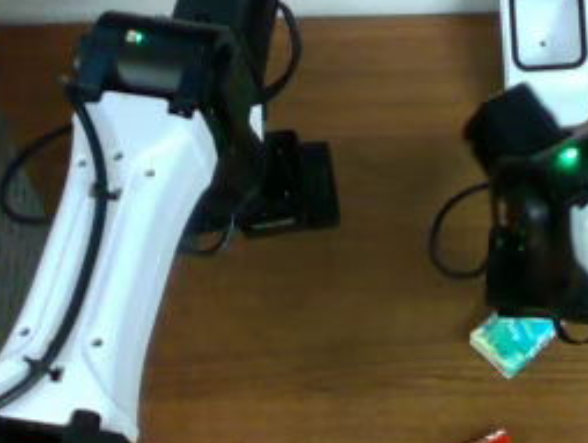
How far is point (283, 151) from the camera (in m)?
0.739
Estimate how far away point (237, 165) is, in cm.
65.7
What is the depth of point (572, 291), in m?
0.772
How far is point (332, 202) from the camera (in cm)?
75.2
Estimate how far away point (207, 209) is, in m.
0.712
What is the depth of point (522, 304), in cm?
79.9
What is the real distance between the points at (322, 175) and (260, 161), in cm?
7.2
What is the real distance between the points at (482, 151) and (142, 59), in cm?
25.8
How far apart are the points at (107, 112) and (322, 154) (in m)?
0.243
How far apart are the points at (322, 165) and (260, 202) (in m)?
0.061
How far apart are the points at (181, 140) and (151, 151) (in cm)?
1.7
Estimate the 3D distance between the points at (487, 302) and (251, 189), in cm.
20.2
